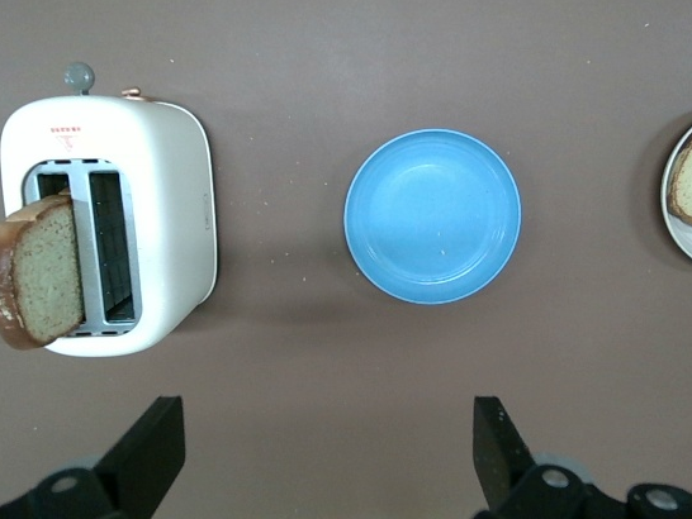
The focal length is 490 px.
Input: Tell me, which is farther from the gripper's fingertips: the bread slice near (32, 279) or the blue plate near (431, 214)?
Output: blue plate
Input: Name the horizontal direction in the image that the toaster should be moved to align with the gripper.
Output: right
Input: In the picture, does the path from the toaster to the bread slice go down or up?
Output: down
